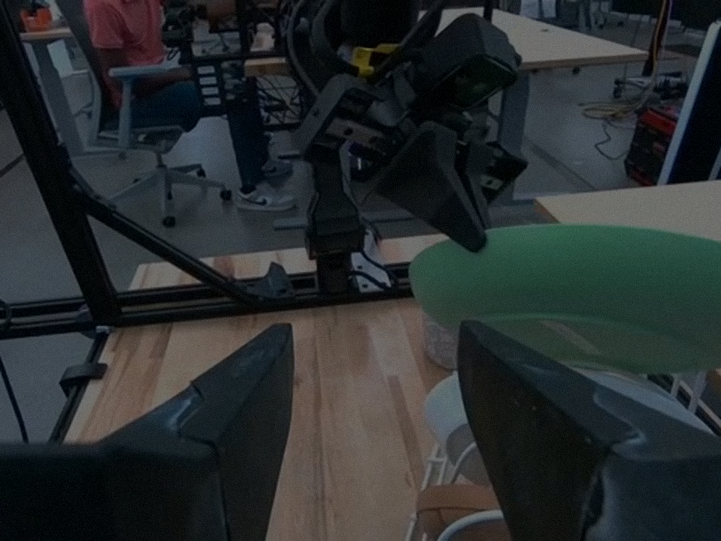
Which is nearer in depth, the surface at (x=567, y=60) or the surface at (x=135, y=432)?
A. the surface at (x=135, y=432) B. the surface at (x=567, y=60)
A
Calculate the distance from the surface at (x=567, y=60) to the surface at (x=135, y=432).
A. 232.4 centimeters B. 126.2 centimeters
A
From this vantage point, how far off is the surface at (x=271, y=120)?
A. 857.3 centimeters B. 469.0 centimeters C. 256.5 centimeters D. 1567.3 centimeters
C
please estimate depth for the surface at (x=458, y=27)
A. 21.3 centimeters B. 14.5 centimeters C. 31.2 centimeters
C
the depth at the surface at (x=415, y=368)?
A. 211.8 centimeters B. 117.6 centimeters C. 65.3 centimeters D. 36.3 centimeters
C
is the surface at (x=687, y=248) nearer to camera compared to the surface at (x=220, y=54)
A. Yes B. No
A
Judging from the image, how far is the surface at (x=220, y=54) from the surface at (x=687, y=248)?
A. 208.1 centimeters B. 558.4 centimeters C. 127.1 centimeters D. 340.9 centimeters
A
